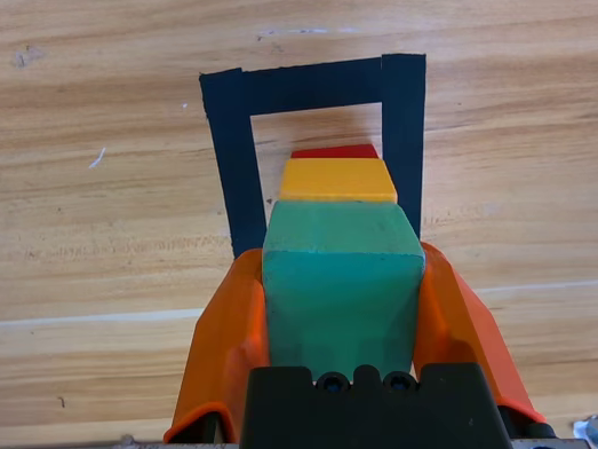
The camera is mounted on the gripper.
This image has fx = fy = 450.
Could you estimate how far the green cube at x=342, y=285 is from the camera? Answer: Looks like 11.9 cm.
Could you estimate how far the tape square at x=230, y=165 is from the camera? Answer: Looks like 22.6 cm.
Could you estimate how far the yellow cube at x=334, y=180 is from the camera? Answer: Looks like 15.7 cm.
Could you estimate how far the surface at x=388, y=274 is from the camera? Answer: Looks like 11.7 cm.
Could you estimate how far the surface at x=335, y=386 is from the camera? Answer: Looks like 8.3 cm.
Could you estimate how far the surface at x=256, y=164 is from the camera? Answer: Looks like 22.6 cm.
